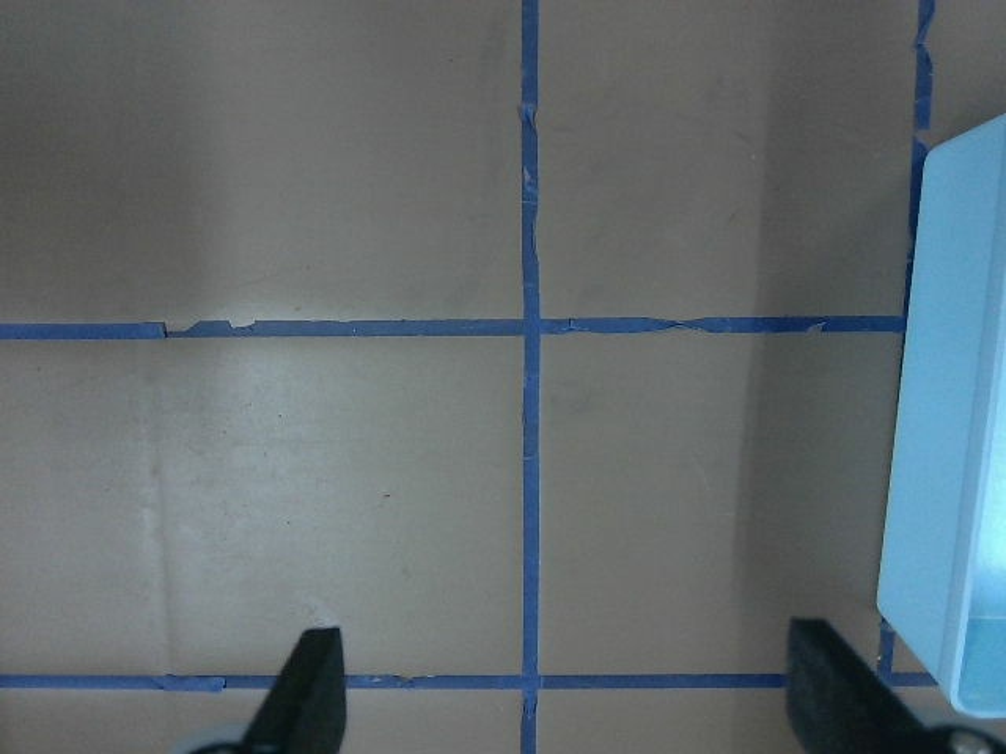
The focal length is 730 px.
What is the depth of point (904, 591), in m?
0.435
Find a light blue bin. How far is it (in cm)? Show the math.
Pixel: (940, 597)
Endpoints: (942, 145), (942, 688)
Size in the image = 688 - 145 = 543 px
Physical size ≈ 30.3 cm
Depth = focal length * physical size / size in the image = 730 * 30.3 / 543 = 40.7 cm
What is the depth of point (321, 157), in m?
0.443
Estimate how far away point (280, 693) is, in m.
0.119
